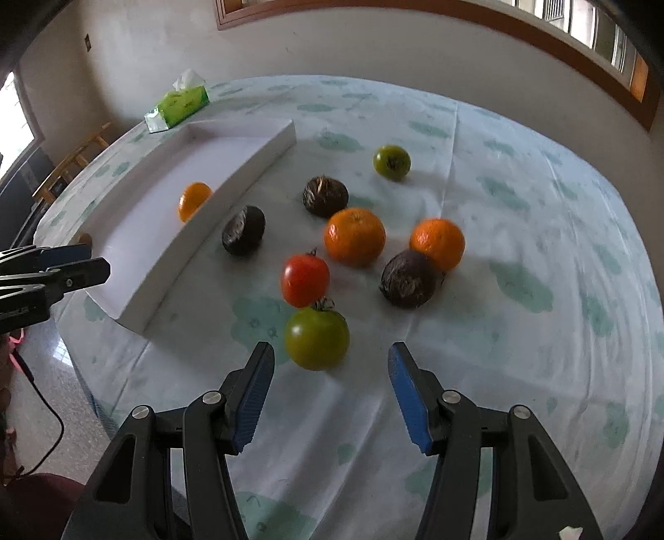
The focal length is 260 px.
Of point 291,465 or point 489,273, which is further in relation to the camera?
point 489,273

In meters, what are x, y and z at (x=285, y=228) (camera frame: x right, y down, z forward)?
(-0.037, -0.045, 0.209)

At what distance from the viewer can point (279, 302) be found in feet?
0.569

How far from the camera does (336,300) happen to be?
0.171 meters

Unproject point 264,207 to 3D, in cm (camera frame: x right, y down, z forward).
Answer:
(-6.1, -6.9, 22.5)

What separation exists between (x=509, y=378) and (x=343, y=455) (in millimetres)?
120

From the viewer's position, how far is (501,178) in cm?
24.4

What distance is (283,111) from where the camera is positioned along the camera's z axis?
1.166 ft

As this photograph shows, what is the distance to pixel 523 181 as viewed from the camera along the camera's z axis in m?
0.244

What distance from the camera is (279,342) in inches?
6.23

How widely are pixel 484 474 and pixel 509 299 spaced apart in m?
0.130

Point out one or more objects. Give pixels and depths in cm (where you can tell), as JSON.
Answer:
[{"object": "cloud-print cloth", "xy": [518, 187], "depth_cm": 23.7}, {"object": "green tomato", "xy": [316, 338], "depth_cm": 12.6}, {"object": "wooden chair", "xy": [74, 159]}, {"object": "red tomato", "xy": [305, 279], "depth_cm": 15.2}]

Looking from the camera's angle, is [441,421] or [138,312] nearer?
[441,421]

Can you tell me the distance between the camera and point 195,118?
1.325 ft

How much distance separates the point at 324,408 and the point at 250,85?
28.55 inches

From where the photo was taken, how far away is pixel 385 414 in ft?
0.431

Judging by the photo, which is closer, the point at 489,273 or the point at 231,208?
the point at 489,273

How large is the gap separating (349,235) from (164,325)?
154mm
